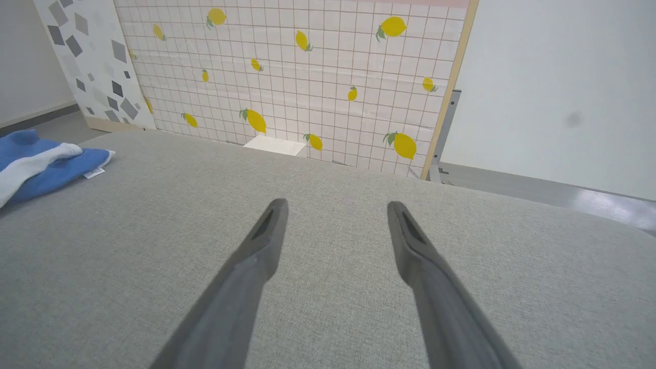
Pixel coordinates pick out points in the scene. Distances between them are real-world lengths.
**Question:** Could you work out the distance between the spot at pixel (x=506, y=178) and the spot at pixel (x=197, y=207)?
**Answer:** Approx. 111 centimetres

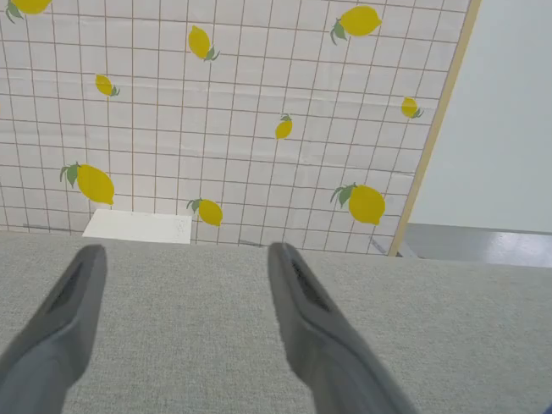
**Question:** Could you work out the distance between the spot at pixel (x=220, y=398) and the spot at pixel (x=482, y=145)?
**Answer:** Approx. 106 centimetres

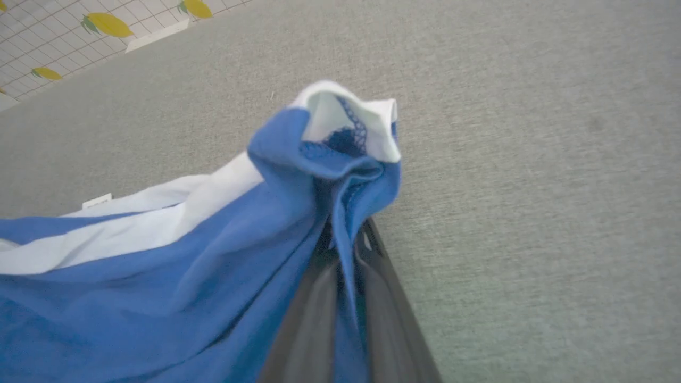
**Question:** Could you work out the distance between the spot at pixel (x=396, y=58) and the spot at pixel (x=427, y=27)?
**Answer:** Approx. 3 centimetres

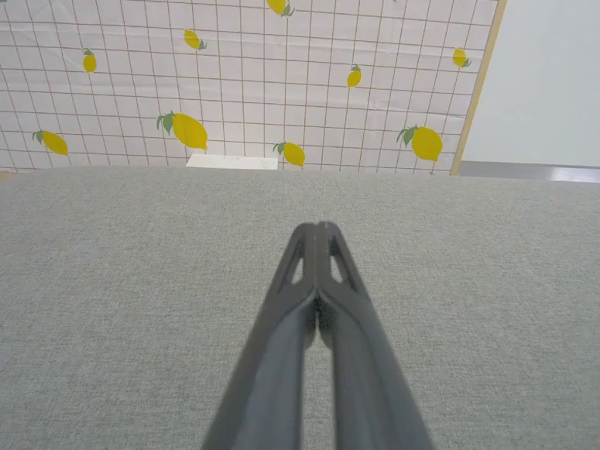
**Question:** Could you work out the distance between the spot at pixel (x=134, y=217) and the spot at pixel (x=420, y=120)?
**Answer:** Approx. 75 centimetres

